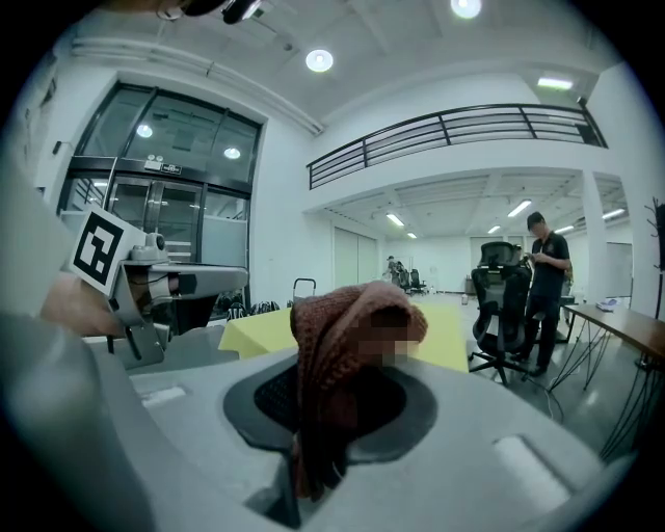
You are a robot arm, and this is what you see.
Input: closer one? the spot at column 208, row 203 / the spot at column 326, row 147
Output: Closer: the spot at column 208, row 203
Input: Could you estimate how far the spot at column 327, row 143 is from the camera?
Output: It's 3.42 m away.
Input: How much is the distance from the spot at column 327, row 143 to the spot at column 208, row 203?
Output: Around 3.15 m, point to point.
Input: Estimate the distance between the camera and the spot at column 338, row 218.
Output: The depth is 4.76 m.
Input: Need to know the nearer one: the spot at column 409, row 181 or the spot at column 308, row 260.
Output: Closer: the spot at column 409, row 181
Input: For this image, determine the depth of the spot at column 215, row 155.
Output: Around 2.32 m.
